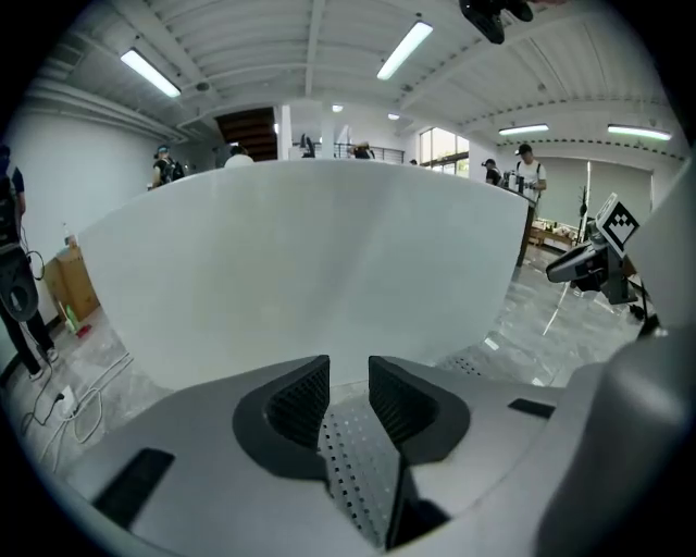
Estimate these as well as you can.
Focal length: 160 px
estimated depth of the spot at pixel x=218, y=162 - 2.37 m
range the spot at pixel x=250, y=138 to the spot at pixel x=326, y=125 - 1.91 m
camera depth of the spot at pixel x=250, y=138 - 2.78 m
